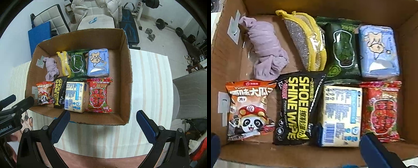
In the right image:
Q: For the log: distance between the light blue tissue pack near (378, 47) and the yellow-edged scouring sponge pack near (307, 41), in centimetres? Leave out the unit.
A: 12.6
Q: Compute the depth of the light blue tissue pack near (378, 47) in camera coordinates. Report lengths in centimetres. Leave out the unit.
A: 28.3
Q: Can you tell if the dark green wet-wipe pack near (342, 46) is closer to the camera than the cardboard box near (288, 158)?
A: nope
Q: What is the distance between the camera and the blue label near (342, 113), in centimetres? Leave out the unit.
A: 24.8
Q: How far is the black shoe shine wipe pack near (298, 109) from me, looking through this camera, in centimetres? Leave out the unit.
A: 24.8
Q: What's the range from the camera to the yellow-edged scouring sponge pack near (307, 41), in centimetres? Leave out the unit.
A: 25.8
